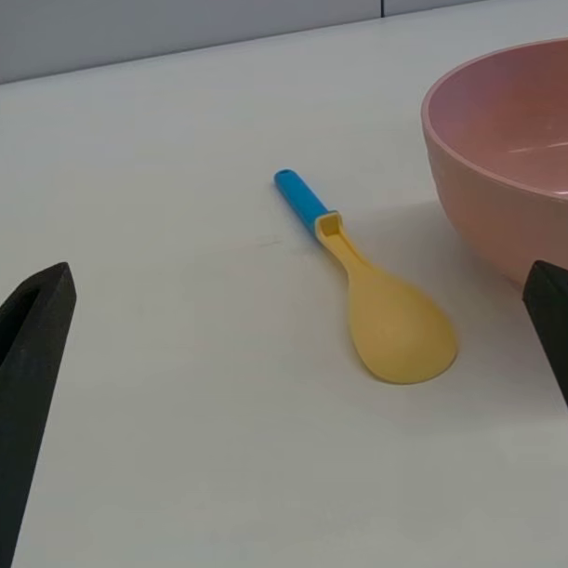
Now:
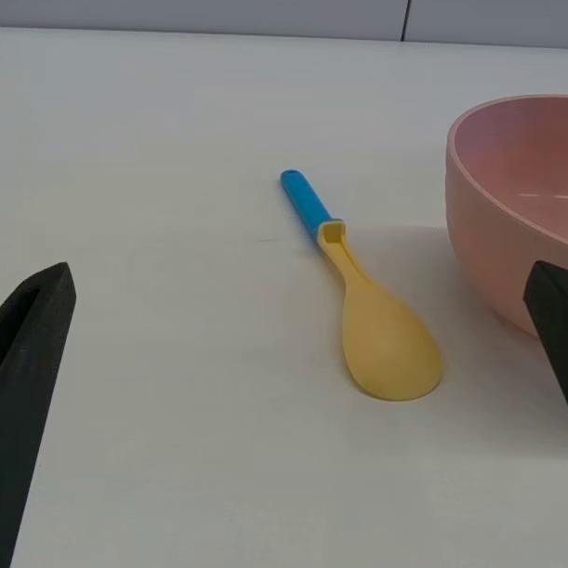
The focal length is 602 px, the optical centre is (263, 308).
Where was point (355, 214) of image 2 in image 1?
[352, 201]
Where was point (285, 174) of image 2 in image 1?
[279, 174]
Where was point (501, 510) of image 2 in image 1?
[532, 477]
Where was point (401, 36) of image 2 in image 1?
[381, 12]
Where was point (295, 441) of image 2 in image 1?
[315, 439]
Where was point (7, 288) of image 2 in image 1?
hidden
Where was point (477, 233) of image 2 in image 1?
[464, 201]
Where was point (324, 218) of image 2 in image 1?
[320, 212]
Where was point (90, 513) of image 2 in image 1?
[125, 541]
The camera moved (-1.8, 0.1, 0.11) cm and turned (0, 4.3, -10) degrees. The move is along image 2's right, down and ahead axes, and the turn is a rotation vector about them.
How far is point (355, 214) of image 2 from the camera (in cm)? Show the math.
Match in image 1: (352, 201)
Lens distortion: small
Without the rotation = (352, 201) rotated by (0, -4.3, 10) degrees = (323, 215)
Disparity in x = 323 − 355 = -32 px
Pixels from centre = 323 − 263 = 60 px
Depth = (focal length × move right − pixels from centre × move ahead) ÷ disparity = (602 × (-1.8) − 60 × 0.11) ÷ (-32) = (-1083.6 − 6.6) ÷ (-32) = -1090.2 ÷ (-32) = 34.1 cm
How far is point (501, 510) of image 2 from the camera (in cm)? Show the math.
Match in image 1: (532, 477)
Lens distortion: small
Without the rotation = (532, 477) rotated by (0, -4.3, 10) degrees = (448, 511)
Disparity in x = 448 − 501 = -53 px
Pixels from centre = 448 − 263 = 185 px
Depth = (focal length × move right − pixels from centre × move ahead) ÷ disparity = (602 × (-1.8) − 185 × 0.11) ÷ (-53) = (-1083.6 − 20.35) ÷ (-53) = -1103.95 ÷ (-53) = 20.8 cm
